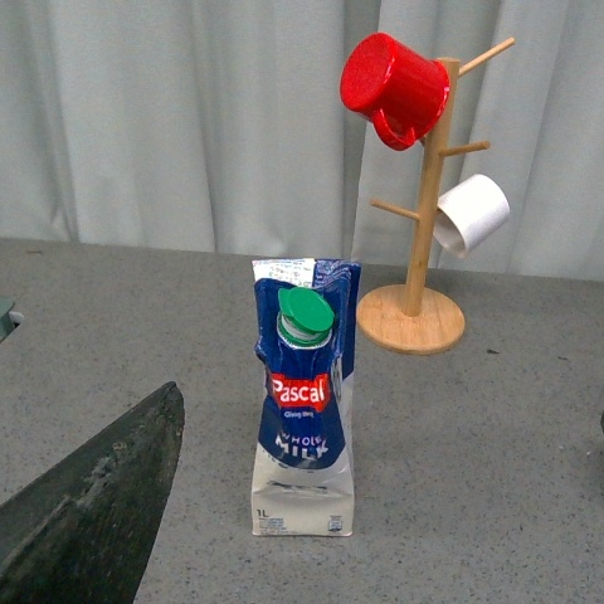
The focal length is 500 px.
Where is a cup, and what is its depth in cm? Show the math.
Pixel: (395, 87)
Opposite edges: (343, 67), (438, 117)
Span in pixels = sqrt((438 - 343)^2 + (117 - 67)^2) = 107 px
Actual span: about 9.3 cm
Distance = focal length * actual span / span in pixels = 500 * 9.3 / 107 = 43.5 cm
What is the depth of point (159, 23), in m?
0.57
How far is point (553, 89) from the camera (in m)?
0.59
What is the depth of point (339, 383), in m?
0.30
